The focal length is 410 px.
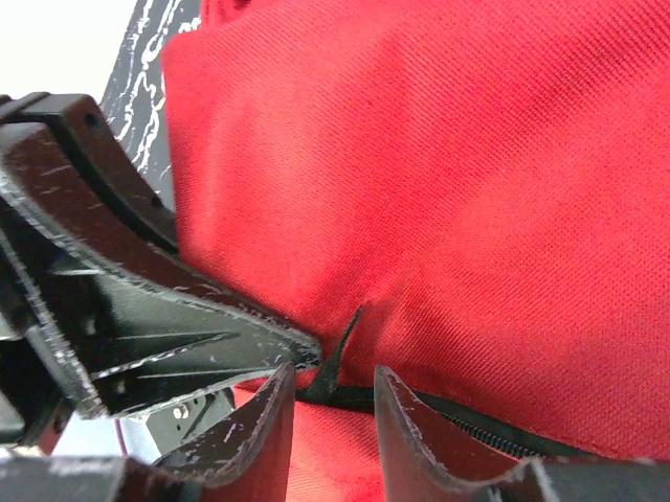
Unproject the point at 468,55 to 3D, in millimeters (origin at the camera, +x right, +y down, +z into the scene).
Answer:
(37, -57, 117)

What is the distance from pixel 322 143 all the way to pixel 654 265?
0.10 m

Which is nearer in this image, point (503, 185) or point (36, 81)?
point (503, 185)

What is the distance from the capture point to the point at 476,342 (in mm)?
131

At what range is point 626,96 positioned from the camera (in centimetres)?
11.1

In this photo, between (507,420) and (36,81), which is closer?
(507,420)

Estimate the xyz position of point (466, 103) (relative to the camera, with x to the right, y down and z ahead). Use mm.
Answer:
(38, -45, 121)

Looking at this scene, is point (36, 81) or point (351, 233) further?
point (36, 81)

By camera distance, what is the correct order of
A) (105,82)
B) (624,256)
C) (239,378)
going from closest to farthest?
(624,256) < (239,378) < (105,82)

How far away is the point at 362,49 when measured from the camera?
12.6 cm

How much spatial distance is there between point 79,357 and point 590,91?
175mm

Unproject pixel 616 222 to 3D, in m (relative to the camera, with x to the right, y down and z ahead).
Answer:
(0.077, -0.009, 0.113)

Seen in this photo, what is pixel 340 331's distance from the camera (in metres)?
0.16

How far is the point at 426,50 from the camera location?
4.70 inches

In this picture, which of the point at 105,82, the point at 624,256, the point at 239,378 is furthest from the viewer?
the point at 105,82

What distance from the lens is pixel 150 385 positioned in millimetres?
154

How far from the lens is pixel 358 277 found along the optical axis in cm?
15.0

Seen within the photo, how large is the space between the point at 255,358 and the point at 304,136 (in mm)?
82

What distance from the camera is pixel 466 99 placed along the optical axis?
121 millimetres

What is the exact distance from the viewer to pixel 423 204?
136mm

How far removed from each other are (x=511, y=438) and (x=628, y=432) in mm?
31

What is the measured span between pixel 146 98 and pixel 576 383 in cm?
40.0

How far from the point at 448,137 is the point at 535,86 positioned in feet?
0.09
